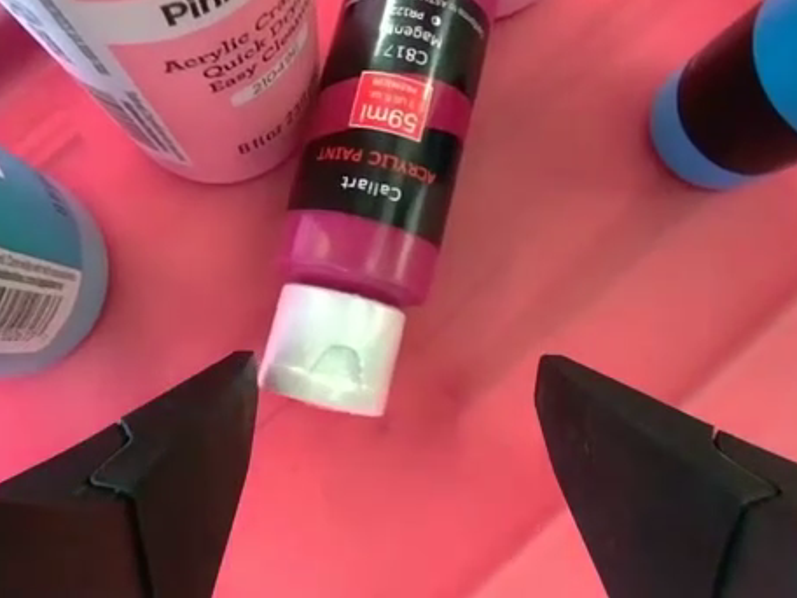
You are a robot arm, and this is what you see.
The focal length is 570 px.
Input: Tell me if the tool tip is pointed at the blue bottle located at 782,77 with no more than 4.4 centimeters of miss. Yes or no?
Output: No
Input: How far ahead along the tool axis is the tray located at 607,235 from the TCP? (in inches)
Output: Approx. 1.6 inches
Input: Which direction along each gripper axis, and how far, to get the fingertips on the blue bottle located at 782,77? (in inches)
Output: Right 2.6 inches, up 2.2 inches, forward 0.4 inches
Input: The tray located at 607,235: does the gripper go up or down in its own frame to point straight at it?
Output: Up
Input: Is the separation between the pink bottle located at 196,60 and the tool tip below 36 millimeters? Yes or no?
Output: No
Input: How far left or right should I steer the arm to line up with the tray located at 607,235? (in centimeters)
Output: Right 5.4 centimeters
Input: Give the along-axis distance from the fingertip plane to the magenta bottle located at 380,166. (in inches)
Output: Approx. 0.5 inches
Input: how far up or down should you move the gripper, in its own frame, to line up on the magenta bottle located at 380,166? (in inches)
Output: Up 1.6 inches
